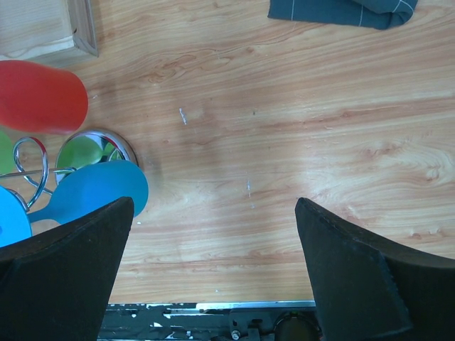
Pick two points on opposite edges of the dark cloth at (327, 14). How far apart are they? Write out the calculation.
True span ≈ 17.3 cm
Edges: (269, 14), (412, 14)
Span in pixels = 412 - 269 = 143 px
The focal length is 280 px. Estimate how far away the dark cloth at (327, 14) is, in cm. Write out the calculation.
Depth = focal length × true span / span in pixels = 280 × 17.3 / 143 = 33.9 cm
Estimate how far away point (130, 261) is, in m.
0.460
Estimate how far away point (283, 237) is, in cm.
40.2
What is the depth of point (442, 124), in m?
0.346
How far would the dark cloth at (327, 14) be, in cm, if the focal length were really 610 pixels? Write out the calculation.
Depth = focal length × true span / span in pixels = 610 × 17.3 / 143 = 73.8 cm
